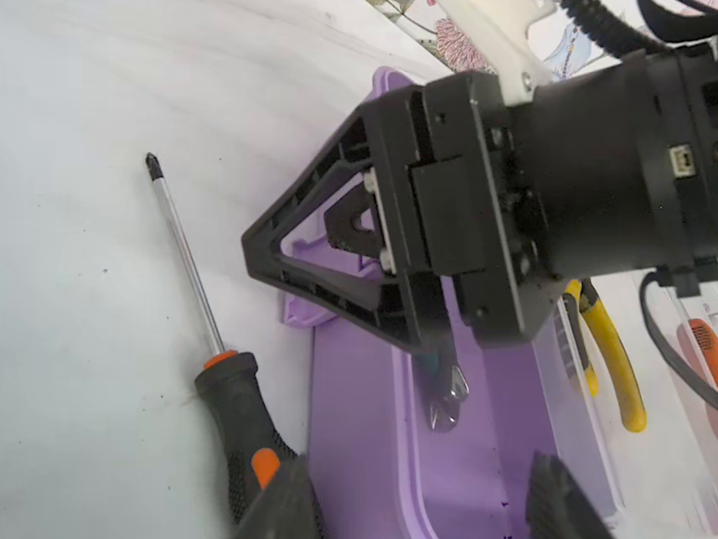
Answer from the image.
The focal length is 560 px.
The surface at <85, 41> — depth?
approximately 29.6 centimetres

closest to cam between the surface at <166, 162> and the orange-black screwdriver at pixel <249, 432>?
the orange-black screwdriver at pixel <249, 432>

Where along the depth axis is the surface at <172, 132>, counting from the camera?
approximately 30.8 centimetres

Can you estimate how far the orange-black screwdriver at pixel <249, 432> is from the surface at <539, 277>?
approximately 13.6 centimetres

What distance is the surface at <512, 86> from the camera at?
approximately 15.8 centimetres

